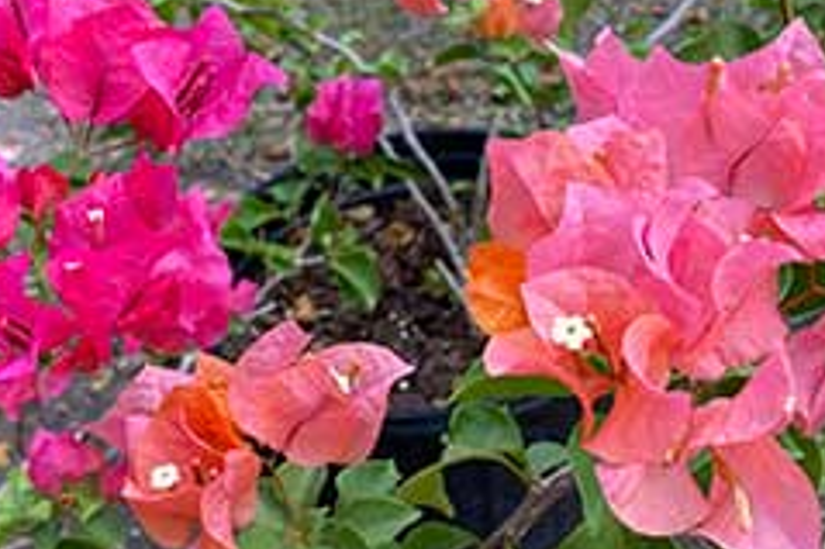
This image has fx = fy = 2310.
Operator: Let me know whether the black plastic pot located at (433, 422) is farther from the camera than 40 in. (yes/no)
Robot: yes
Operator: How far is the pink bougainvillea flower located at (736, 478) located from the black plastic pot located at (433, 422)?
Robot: 24 in
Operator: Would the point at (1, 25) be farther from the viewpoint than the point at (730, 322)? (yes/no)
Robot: yes
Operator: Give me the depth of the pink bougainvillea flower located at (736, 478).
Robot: 29 in
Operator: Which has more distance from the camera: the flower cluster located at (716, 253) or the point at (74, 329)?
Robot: the point at (74, 329)
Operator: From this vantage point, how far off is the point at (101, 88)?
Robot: 35 in
